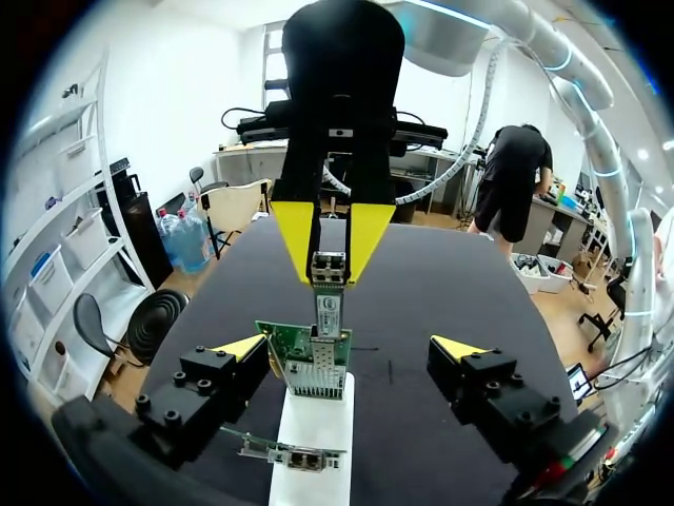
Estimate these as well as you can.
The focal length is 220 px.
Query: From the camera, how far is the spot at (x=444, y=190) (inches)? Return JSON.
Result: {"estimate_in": 102.9}
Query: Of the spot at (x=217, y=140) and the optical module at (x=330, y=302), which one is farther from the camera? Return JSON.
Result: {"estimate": "spot at (x=217, y=140)"}
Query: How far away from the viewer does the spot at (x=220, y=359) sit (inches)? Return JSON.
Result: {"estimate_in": 2.7}
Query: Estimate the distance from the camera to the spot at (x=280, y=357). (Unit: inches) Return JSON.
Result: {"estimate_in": 6.2}
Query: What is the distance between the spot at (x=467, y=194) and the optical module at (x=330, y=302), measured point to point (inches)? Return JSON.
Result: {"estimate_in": 104.3}
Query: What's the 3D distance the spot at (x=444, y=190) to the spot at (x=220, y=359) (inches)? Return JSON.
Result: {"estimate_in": 118.7}
